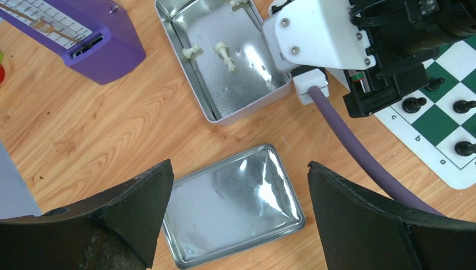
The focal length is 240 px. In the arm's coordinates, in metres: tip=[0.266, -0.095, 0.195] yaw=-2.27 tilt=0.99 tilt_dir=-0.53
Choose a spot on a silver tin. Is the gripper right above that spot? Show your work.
Silver tin: pixel (233, 208)
Where the gripper would land: (272, 161)
Error right in the image ~ -0.054 m
Error up in the image ~ -0.065 m
Image right, in the arm's axes = (cos(yaw), sin(yaw)) = (cos(-2.27), sin(-2.27)) = (-0.644, -0.765)
Image up, in the arm's axes = (-sin(yaw), cos(yaw)) = (0.765, -0.644)
Move = error right * image right + error up * image up = -0.054 * (-0.644, -0.765) + (-0.065) * (0.765, -0.644) = (-0.015, 0.083) m
Target = tip + move = (0.266, -0.095) + (-0.015, 0.083) = (0.251, -0.012) m
Length of the move = sqrt((-0.015)**2 + 0.083**2) = 0.084 m
Lined up (within 0.02 m)? 0.084 >= 0.02, so no
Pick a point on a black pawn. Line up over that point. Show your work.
Black pawn: pixel (412, 105)
Where the gripper would land: (272, 161)
Error right in the image ~ 0.168 m
Error up in the image ~ 0.071 m
Image right, in the arm's axes = (cos(yaw), sin(yaw)) = (cos(-2.27), sin(-2.27)) = (-0.644, -0.765)
Image up, in the arm's axes = (-sin(yaw), cos(yaw)) = (0.765, -0.644)
Move = error right * image right + error up * image up = 0.168 * (-0.644, -0.765) + 0.071 * (0.765, -0.644) = (-0.054, -0.174) m
Target = tip + move = (0.266, -0.095) + (-0.054, -0.174) = (0.212, -0.269) m
Length of the move = sqrt((-0.054)**2 + (-0.174)**2) = 0.182 m
Lined up to begin with (within 0.02 m)? 0.182 >= 0.02, so no
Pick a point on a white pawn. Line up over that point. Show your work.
White pawn: pixel (220, 47)
Where the gripper would land: (272, 161)
Error right in the image ~ -0.070 m
Error up in the image ~ 0.154 m
Image right, in the arm's axes = (cos(yaw), sin(yaw)) = (cos(-2.27), sin(-2.27)) = (-0.644, -0.765)
Image up, in the arm's axes = (-sin(yaw), cos(yaw)) = (0.765, -0.644)
Move = error right * image right + error up * image up = -0.070 * (-0.644, -0.765) + 0.154 * (0.765, -0.644) = (0.163, -0.046) m
Target = tip + move = (0.266, -0.095) + (0.163, -0.046) = (0.429, -0.141) m
Length of the move = sqrt(0.163**2 + (-0.046)**2) = 0.169 m
Lined up to begin with (within 0.02 m)? 0.169 >= 0.02, so no
